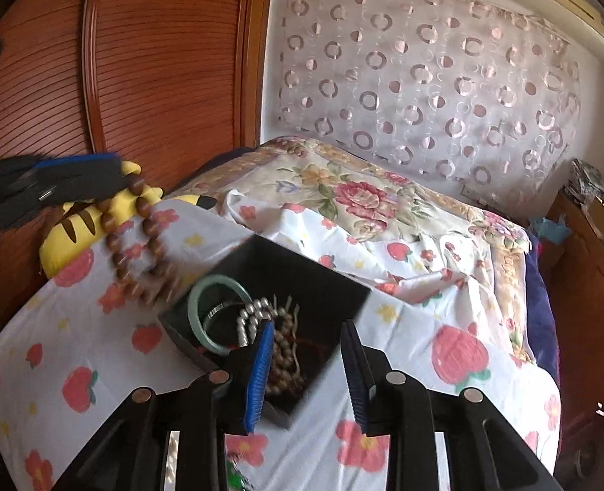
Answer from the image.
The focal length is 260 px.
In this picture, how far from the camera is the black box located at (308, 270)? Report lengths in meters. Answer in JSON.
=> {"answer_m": 0.237}
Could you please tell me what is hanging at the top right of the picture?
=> It is a sheer, pale curtain decorated with rings and dots.
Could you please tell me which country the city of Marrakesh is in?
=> Marrakesh is in Morocco.
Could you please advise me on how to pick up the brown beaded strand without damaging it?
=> Grip it gently and avoid pulling.
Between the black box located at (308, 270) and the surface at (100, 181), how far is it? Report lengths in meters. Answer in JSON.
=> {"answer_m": 0.185}
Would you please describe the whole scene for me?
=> A robot or hand-held gripper is working over a surface covered with a white cloth printed with strawberries and flowers, where an open black box holds bangles and beaded jewellery. Another black gripper on the left is holding a string of brown beads near a yellow and black plush item. Behind them are a floral cover, a wooden panel and a patterned sheer curtain.
